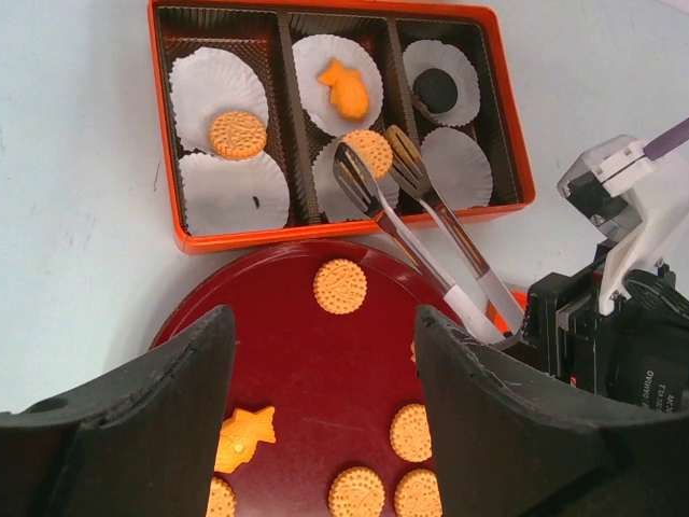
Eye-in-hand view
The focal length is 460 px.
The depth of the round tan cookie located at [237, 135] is 38.3 cm.
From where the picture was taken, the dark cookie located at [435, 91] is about 46.6 cm away.
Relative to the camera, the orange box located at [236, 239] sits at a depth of 33.9 cm.
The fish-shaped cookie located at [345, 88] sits 42.9 cm from the camera.
